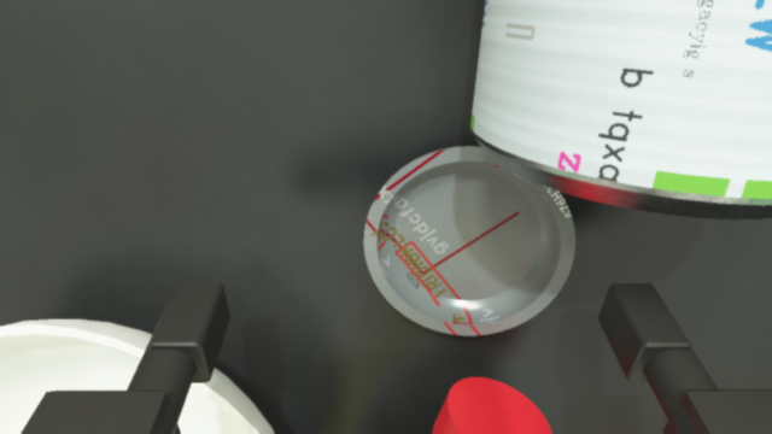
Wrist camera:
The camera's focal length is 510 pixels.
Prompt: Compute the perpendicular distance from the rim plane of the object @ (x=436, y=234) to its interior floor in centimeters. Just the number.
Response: 0.7

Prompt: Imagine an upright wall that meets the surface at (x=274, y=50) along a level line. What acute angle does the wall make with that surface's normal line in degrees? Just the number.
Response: 0

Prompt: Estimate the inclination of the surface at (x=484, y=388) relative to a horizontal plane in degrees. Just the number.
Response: 90

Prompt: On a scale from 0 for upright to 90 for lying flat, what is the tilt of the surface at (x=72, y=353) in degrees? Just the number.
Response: 63

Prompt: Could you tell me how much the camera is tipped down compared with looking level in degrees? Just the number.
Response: 66

